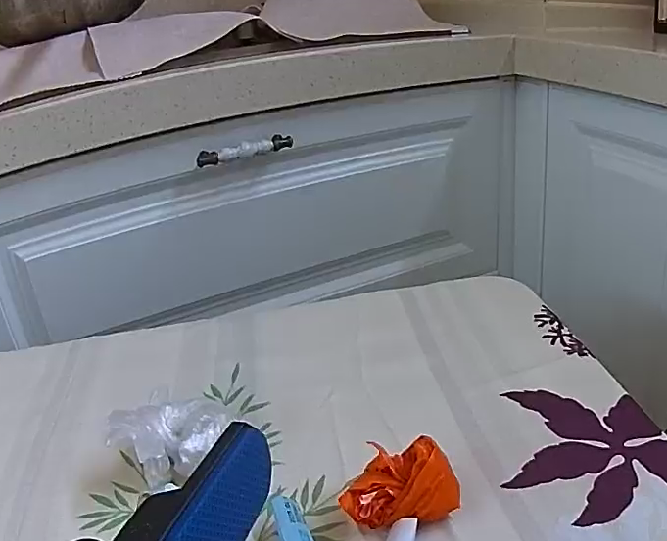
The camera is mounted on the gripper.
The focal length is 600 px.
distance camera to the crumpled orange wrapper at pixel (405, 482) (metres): 0.279
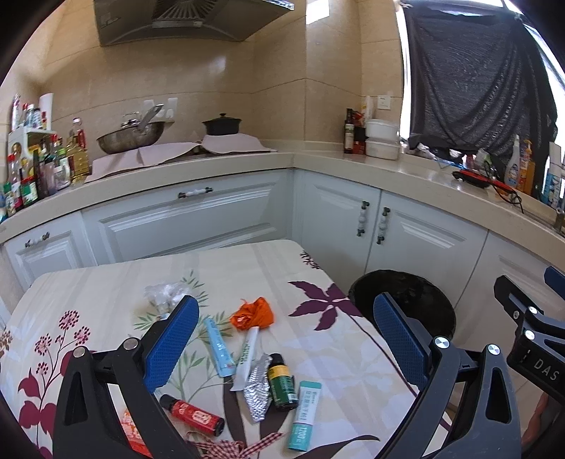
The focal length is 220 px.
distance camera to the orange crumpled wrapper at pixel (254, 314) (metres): 0.272
